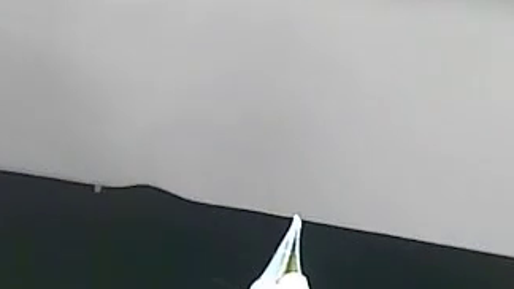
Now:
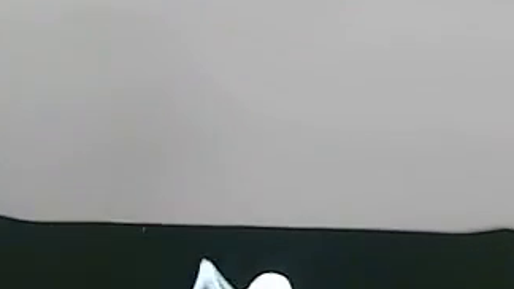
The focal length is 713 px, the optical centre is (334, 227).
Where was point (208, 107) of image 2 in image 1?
[381, 120]
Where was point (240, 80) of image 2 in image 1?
[416, 99]
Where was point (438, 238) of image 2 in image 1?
out of view
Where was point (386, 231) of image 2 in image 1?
out of view
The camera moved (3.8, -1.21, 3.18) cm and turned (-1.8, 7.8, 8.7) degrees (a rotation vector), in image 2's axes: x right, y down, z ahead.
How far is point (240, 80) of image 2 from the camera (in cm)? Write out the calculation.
Match in image 1: (416, 99)
Lens distortion: small
Corrected for the turn = (416, 99) rotated by (1.8, -7.8, -8.7) degrees = (297, 73)
Shift in x = 297 - 240 = 57 px
Pixels from centre = 297 - 334 = -37 px
Depth = (focal length * move right - pixels from centre * move ahead) / shift = (713 * 3.8 - (-37) * 3.18) / 57 = (2709.4 - (-117.66)) / 57 = 2827.06 / 57 = 49.6 cm
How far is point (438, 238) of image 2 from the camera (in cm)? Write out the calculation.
Match in image 1: out of view, so can't triangulate
Depth by eye ~ 58.0 cm
